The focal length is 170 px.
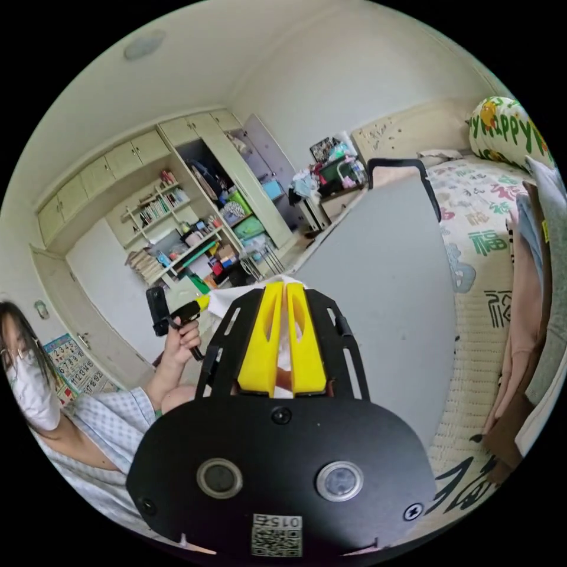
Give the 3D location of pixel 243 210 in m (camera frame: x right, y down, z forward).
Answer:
(-0.571, -1.068, 2.129)

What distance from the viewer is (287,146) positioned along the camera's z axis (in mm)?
1913

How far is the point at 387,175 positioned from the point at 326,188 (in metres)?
0.769

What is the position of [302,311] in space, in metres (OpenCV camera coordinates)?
(0.010, 0.013, 0.094)

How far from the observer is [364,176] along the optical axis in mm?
1376

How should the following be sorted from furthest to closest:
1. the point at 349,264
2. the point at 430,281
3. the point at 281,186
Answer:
the point at 281,186, the point at 349,264, the point at 430,281

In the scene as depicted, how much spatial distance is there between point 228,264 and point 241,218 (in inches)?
26.08

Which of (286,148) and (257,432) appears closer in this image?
(257,432)

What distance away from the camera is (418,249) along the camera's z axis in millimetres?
283

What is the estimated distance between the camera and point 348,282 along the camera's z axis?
0.342 metres

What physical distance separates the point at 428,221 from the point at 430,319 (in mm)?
332

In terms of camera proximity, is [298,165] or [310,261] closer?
[310,261]

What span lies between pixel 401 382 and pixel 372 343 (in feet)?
0.231

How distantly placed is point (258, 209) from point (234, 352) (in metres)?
2.435

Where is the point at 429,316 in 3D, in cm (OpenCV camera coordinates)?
(19.8, 3.9, 17.5)

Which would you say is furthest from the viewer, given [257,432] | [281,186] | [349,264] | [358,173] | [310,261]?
[281,186]

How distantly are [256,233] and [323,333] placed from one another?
2341mm

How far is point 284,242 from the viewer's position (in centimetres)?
249.2

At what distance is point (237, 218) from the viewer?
210.4cm

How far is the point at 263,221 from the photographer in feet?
7.392

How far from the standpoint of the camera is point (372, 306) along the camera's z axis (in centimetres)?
25.5

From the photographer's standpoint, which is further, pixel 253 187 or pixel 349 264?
pixel 253 187

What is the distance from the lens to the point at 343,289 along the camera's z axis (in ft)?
1.102
